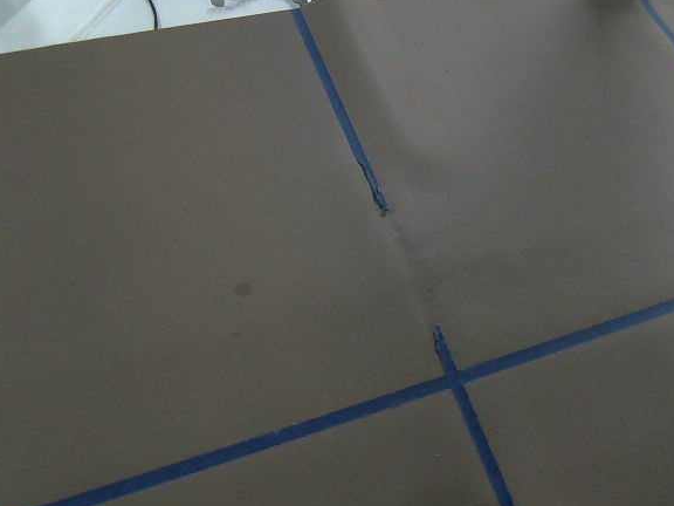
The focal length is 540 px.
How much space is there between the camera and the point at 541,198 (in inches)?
18.95

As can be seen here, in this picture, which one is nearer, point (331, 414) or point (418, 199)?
point (331, 414)

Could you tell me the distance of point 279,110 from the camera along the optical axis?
0.489 metres

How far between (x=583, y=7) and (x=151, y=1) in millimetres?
513

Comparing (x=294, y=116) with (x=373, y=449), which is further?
(x=294, y=116)

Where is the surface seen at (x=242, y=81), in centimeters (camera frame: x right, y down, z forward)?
(-8.6, -15.7, 49.9)

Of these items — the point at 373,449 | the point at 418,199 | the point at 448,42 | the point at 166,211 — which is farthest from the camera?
the point at 448,42

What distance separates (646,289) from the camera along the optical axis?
1.486 ft

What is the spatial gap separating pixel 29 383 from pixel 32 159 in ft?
0.603

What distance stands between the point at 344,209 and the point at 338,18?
0.729 feet

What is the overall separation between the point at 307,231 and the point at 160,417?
176 mm

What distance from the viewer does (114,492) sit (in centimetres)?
33.9

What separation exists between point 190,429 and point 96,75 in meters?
0.322

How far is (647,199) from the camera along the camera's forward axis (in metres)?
0.495

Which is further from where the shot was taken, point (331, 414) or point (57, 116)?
point (57, 116)

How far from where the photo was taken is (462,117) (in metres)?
0.512

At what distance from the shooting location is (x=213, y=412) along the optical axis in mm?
368

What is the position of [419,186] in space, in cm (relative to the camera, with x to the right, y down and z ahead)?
(7.1, -5.7, 47.2)

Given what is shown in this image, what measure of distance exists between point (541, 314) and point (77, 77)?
1.450ft

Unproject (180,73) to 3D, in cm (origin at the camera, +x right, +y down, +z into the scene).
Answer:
(-14.2, -16.3, 49.5)

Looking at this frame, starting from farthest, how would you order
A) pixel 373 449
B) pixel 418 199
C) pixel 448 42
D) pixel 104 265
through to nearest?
1. pixel 448 42
2. pixel 418 199
3. pixel 104 265
4. pixel 373 449

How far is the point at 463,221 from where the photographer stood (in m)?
0.461

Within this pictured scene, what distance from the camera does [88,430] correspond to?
0.353m
